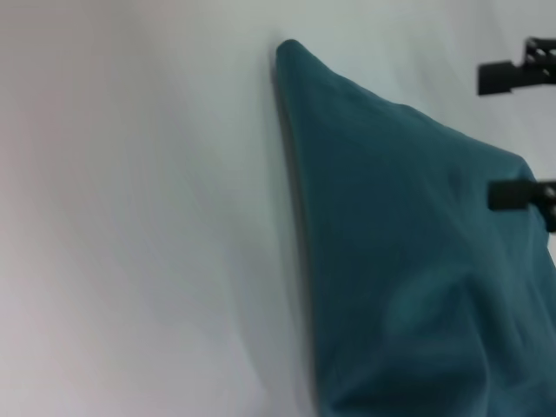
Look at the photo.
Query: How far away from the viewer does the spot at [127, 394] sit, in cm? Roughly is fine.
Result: 20 centimeters.
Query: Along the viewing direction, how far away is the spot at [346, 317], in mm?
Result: 243 millimeters.
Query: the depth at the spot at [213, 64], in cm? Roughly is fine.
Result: 26 centimeters.
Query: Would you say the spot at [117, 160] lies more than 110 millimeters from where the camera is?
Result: Yes.
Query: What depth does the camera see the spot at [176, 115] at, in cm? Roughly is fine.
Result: 24 centimeters.
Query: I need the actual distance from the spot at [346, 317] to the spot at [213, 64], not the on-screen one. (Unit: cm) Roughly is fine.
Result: 14 centimeters.
